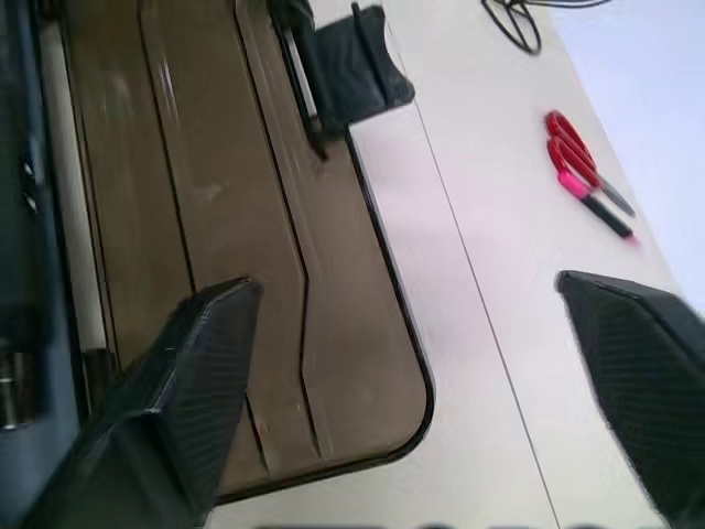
Which sits in front relative to the camera, point (x=560, y=204) or point (x=631, y=202)? Tell me briefly.
Answer:
Going with point (x=560, y=204).
how far behind point (x=234, y=362), depth-wise, is point (x=655, y=236) in mm? A rough figure will do. Answer in a sentence.
Answer:
Point (x=655, y=236) sits 447 mm further back.
How far does point (x=269, y=447) lie from the point of view of this shot in mm? A rough figure will do. Tell me briefly.
Answer:
Somewhere near 114 mm.
How far from the camera would you say point (x=588, y=192) is in mm? A rough figure will do. Answer in a sentence.
Answer:
The camera is 436 mm from point (x=588, y=192).
Not the pixel distance, the real one: how far is point (x=269, y=447) from point (x=631, y=202) in mm? A rough figure will do. Answer in a sentence.
Answer:
I get 571 mm.
What is the Euclidean distance between point (x=588, y=192) and point (x=560, y=204) in mm? A rough figure will do. Answer in a sentence.
Answer:
That's roughly 50 mm.
distance from camera to point (x=674, y=362) in mm? A rough figure will do. Tell me briefly.
Answer:
About 64 mm from the camera.
What is the true 3D distance from point (x=655, y=236) to point (x=234, y=362) in mm? A rough figure will do. Tell me briefly.
Answer:
roughly 603 mm
